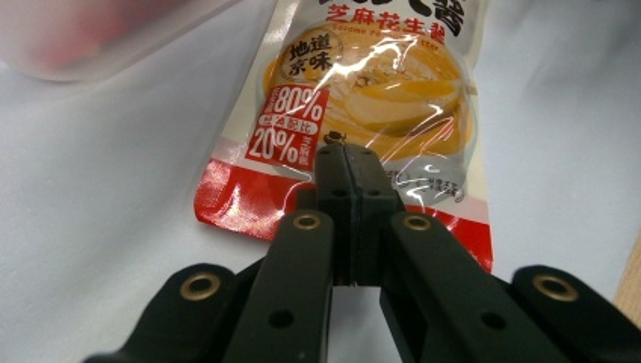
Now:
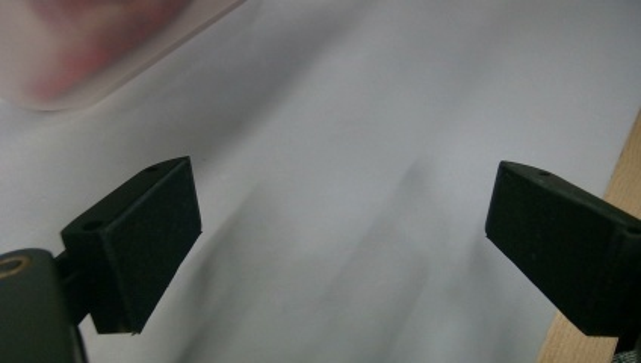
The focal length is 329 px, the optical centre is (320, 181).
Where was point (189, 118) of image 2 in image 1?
[212, 101]
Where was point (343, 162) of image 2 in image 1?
hidden
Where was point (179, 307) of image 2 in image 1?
hidden
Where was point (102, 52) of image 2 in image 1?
[121, 20]
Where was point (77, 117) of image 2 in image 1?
[88, 91]
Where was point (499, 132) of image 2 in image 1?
[537, 139]
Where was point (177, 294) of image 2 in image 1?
hidden
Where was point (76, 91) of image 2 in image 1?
[89, 62]
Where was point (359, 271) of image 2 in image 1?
hidden
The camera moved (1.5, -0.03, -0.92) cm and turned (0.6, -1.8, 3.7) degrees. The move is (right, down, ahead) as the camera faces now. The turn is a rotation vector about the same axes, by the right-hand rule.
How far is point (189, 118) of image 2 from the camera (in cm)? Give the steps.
Match in image 1: (212, 101)
Lens distortion: small
With the camera's turn undone = (212, 101) rotated by (-0.6, 1.8, -3.7) degrees = (219, 112)
Parallax in x = 219 - 189 = 30 px
Pixels from centre = 219 - 320 = -101 px
Depth = (focal length * move right - pixels from centre * move ahead) / parallax = (329 * 1.5 - (-101) * (-0.92)) / 30 = (493.5 - 92.92) / 30 = 400.58 / 30 = 13.4 cm
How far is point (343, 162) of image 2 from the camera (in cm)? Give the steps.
Match in image 1: hidden, so can't triangulate
Depth ~ 13.0 cm
